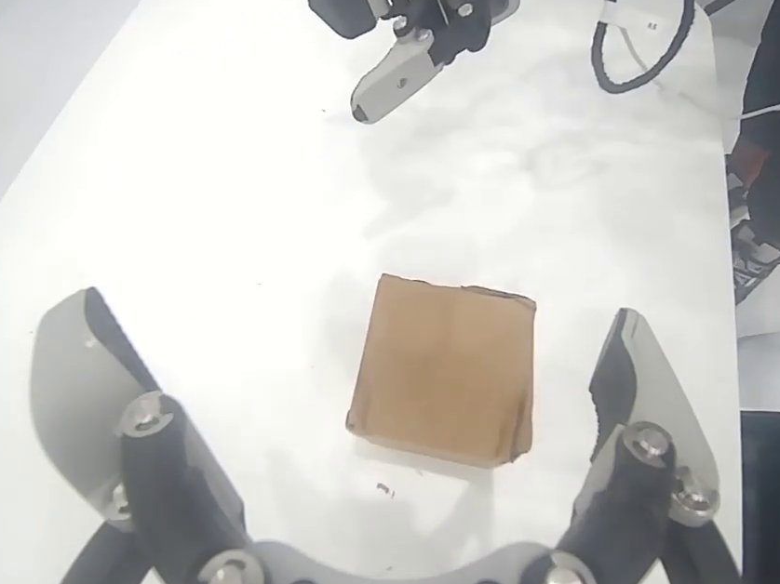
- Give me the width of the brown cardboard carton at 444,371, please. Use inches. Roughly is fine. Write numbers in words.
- Three inches
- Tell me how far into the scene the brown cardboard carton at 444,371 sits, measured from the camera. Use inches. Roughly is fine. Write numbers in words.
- Eight inches
